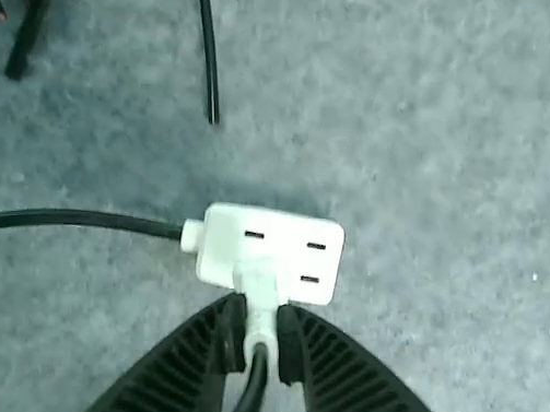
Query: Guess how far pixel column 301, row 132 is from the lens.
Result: 183 millimeters.
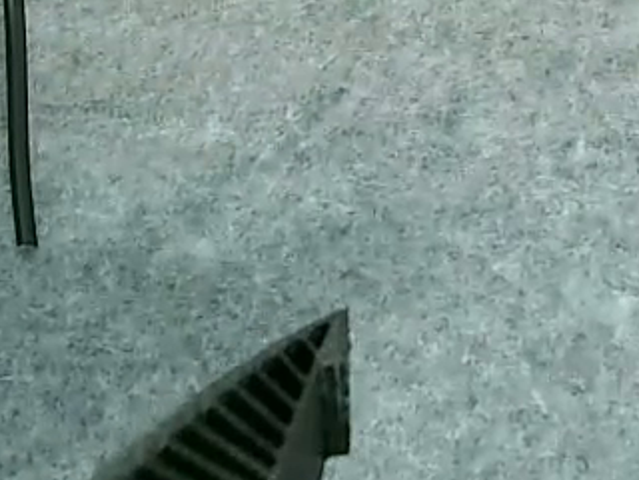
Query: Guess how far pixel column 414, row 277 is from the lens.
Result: 218 millimeters.
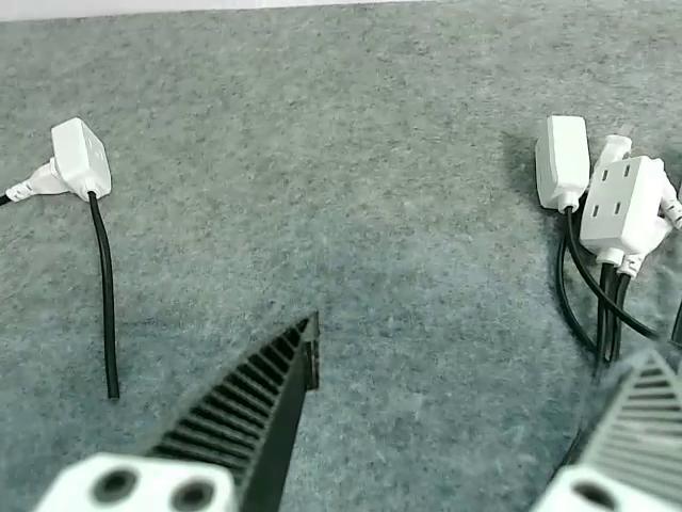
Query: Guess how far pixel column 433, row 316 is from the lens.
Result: 245 millimeters.
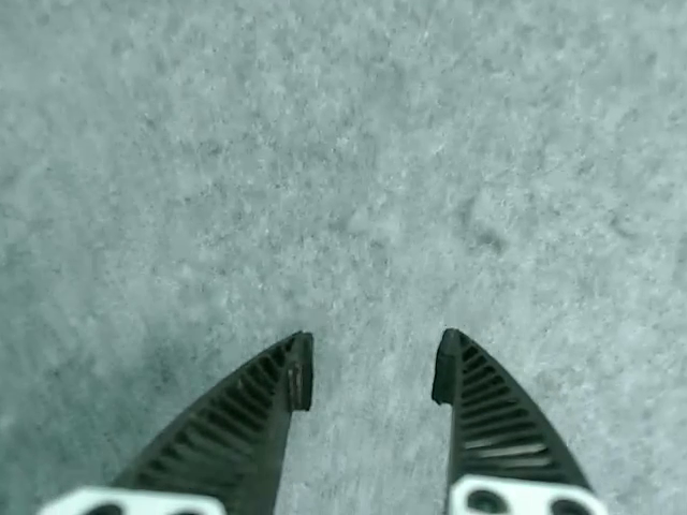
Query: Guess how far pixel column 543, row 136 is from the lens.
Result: 187 millimeters.
